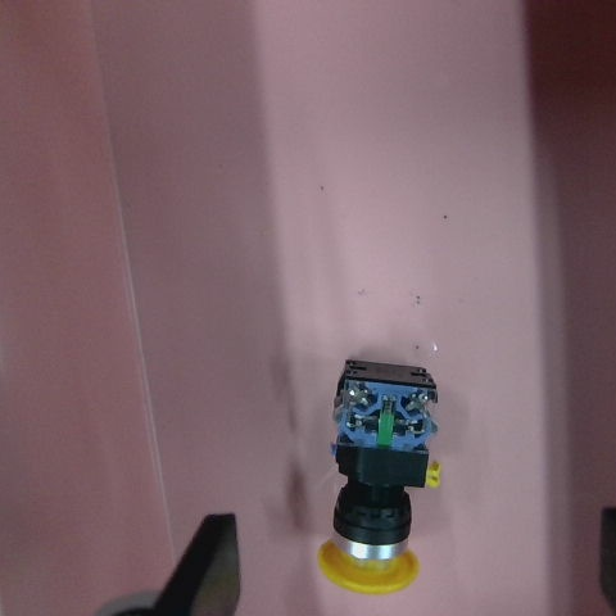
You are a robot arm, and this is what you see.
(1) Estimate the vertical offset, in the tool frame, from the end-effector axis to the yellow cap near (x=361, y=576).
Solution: 1.7 inches down.
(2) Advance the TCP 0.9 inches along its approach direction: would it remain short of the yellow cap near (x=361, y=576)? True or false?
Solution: True.
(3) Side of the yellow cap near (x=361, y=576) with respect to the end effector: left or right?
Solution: Left.
